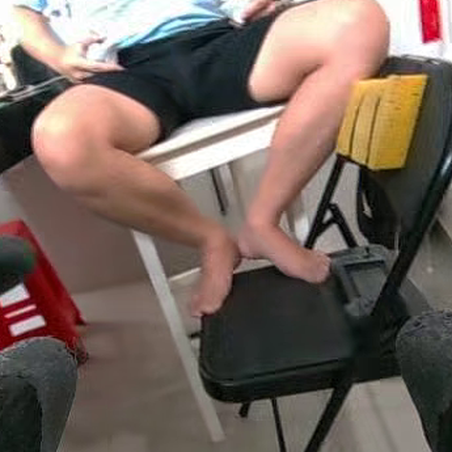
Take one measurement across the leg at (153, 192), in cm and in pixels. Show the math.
Physical size ~ 43.1 cm
Opposite edges: (54, 102), (234, 266)
Size in the image = sqrt((234 - 54)**2 + (266 - 102)**2) = 244 px
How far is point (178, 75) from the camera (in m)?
1.04
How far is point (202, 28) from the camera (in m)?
1.04
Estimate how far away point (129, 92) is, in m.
0.97
